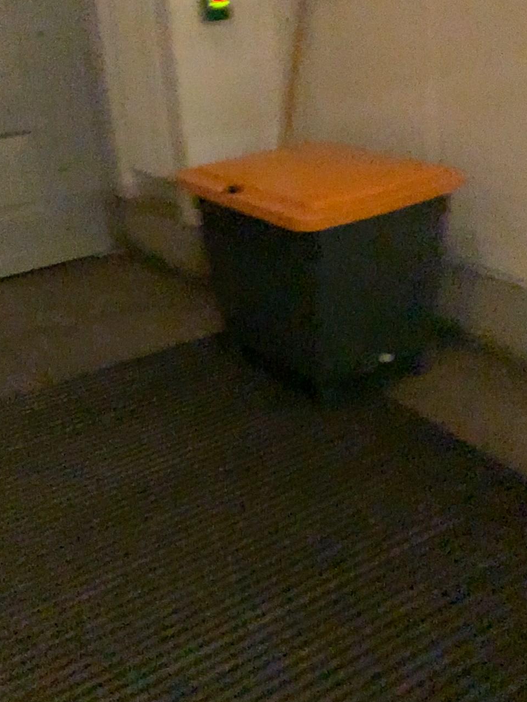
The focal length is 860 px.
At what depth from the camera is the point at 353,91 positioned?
11.0 ft

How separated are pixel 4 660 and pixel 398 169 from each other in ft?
5.66

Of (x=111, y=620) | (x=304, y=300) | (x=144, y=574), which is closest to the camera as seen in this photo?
(x=111, y=620)

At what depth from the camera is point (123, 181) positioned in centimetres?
418

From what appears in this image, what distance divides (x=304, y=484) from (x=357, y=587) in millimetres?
432

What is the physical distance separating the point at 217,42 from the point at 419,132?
961mm

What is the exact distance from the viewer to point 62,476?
2499 millimetres

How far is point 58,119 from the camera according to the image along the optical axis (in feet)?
13.0

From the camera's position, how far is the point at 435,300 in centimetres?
282

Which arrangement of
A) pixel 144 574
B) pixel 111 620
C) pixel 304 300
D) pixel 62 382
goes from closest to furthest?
pixel 111 620 < pixel 144 574 < pixel 304 300 < pixel 62 382

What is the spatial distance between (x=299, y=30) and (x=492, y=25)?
3.71 feet

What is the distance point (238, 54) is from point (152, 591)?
2.31m

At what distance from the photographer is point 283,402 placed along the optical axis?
110 inches

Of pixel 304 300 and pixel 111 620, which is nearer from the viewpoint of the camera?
pixel 111 620

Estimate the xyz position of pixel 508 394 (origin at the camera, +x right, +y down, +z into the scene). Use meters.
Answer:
(0.77, 0.14, 2.74)

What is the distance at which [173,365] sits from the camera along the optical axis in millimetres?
3101

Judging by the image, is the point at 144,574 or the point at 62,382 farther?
the point at 62,382

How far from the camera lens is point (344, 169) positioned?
2.67 meters

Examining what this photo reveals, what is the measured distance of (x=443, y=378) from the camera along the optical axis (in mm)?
2854

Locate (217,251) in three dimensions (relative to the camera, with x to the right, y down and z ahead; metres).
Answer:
(-0.17, -0.37, 3.14)

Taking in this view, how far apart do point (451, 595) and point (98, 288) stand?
2381 millimetres

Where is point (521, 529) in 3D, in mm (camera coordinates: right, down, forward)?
(632, 438, 2152)
